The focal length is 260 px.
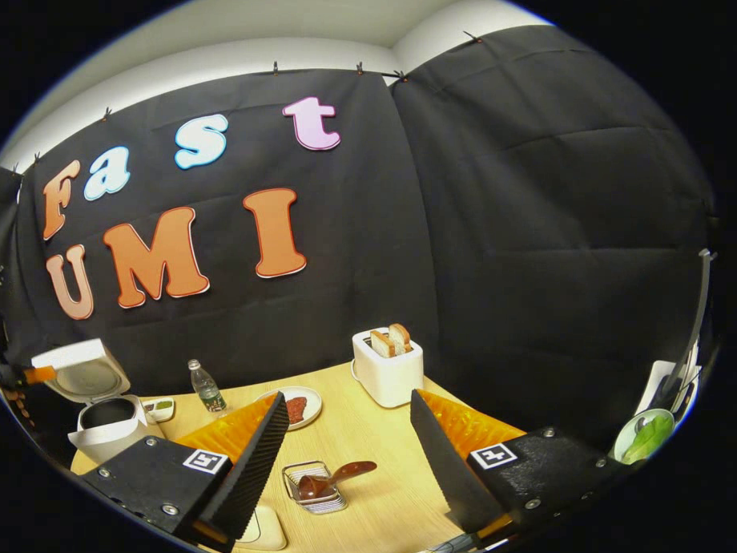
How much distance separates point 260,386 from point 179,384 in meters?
0.324

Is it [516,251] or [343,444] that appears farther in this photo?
[516,251]

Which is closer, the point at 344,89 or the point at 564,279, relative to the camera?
the point at 564,279

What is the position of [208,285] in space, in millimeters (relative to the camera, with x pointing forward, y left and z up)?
(679, 489, -30)

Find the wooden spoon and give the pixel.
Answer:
(336, 474)

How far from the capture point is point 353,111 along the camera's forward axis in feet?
2.615

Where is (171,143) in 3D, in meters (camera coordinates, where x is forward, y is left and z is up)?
(0.560, 0.646, 0.523)

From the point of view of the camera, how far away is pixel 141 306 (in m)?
0.583

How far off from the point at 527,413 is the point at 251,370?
0.982 m

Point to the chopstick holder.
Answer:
[331, 506]

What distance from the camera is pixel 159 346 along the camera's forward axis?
615 mm

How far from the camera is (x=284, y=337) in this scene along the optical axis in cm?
79.1

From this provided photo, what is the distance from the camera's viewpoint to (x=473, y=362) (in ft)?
2.778

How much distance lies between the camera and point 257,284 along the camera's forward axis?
742 mm

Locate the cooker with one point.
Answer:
[106,424]

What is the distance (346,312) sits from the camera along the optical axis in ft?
2.829

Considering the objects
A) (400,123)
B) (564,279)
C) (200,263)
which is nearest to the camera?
(564,279)

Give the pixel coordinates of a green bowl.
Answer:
(642, 436)

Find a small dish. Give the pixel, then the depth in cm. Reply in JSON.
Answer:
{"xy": [159, 406], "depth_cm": 52.6}

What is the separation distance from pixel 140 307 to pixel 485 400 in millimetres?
1282

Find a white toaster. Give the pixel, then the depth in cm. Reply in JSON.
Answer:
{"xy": [388, 364], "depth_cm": 50.6}

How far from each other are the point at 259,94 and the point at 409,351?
3.515ft

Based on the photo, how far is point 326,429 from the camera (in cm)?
48.3
